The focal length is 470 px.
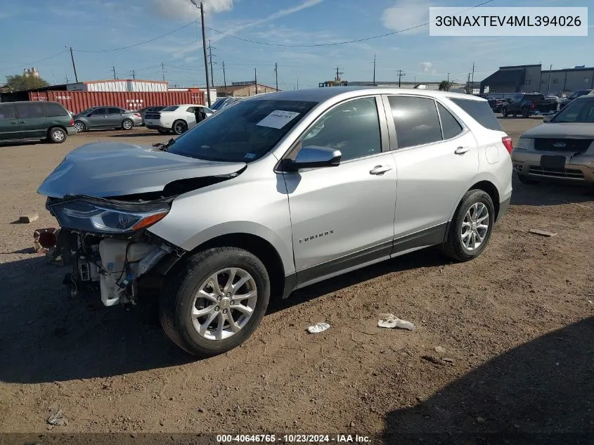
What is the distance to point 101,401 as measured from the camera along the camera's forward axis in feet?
9.34

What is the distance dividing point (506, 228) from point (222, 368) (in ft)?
15.4

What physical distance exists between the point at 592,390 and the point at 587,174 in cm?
586

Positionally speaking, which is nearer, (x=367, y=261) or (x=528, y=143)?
(x=367, y=261)

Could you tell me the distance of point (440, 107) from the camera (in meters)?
4.72

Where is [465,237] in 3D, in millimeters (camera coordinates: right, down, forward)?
(1763, 162, 4918)

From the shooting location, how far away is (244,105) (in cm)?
438

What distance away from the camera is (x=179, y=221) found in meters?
2.93

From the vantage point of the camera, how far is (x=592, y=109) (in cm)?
862

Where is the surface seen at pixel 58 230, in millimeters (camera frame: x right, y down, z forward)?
(-1709, 55, 3361)

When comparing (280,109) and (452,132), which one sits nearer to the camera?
(280,109)

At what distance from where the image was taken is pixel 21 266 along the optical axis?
4820mm

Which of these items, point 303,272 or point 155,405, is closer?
point 155,405

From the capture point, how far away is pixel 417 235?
4418 millimetres

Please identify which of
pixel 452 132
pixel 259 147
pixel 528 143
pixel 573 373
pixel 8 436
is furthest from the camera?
pixel 528 143

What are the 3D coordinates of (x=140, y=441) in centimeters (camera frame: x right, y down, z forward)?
(-84, 117, 251)

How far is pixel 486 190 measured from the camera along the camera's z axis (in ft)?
16.8

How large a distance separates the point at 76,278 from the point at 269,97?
2.27 m

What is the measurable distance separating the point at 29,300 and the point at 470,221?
169 inches

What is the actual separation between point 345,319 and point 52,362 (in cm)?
217

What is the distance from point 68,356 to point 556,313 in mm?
3783

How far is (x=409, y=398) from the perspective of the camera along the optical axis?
2.83m

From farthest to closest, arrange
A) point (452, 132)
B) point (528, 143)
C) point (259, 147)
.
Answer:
point (528, 143) > point (452, 132) > point (259, 147)
